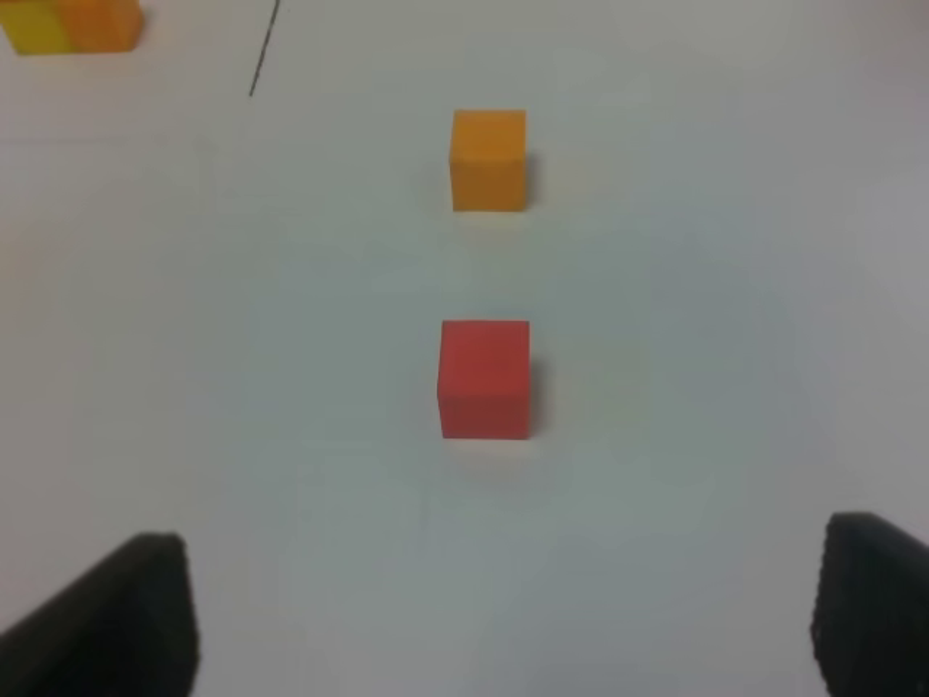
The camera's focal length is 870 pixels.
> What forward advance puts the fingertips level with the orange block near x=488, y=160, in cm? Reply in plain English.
The fingertips would come level with the orange block near x=488, y=160 after a forward move of 38.0 cm.
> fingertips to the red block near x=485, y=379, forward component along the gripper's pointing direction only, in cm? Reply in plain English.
For the fingertips to be even with the red block near x=485, y=379, the arm must advance 25.6 cm.
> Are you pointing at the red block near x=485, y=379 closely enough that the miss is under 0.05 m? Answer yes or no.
no
